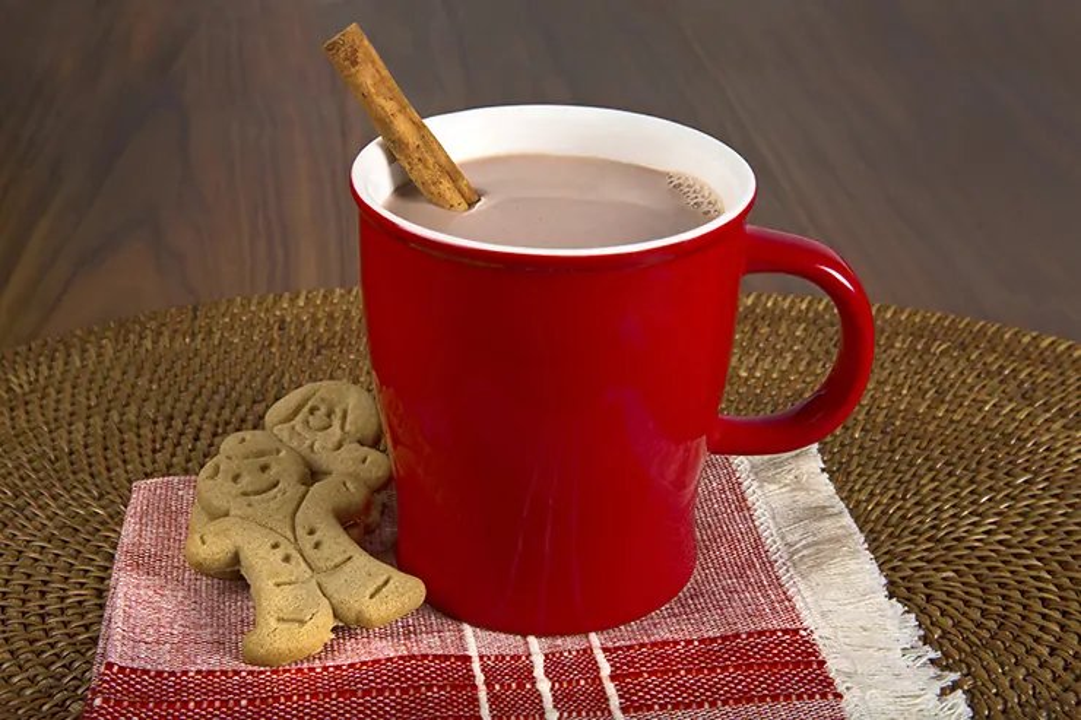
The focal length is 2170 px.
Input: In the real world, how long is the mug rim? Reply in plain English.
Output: 9.1 cm, roughly.
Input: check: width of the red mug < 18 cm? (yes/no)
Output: Yes.
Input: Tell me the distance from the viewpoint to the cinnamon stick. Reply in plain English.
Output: The depth is 47.3 cm.
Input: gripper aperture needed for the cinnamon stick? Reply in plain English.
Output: Approximately 0.9 cm.
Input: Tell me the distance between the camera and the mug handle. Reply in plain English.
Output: The mug handle sits about 49.1 cm away.
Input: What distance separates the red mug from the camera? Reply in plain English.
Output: Looks like 45.0 cm.
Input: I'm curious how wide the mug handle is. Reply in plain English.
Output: I'd put it at 3.5 cm.
